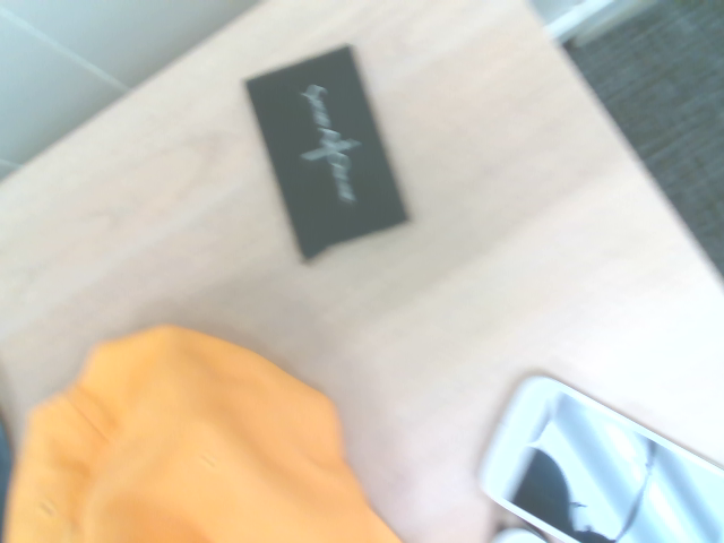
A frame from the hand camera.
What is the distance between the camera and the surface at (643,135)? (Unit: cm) 111.1 cm
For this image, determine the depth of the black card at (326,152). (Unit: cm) 35.7 cm
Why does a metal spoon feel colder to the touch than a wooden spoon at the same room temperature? Metal conducts heat away from the hand more quickly than wood does.
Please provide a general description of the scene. The photo shows a pale tabletop with a wood-like finish, holding a black card, a crumpled orange item that looks like fabric, and a white device resembling a smartphone. A dark grey floor surface is visible beyond the table at the upper right, and the image is somewhat blurry.
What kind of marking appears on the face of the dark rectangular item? Light, script-like lettering
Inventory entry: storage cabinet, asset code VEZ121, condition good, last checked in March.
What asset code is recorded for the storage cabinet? VEZ121
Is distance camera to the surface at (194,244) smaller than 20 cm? No
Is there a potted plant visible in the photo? No, there is not.
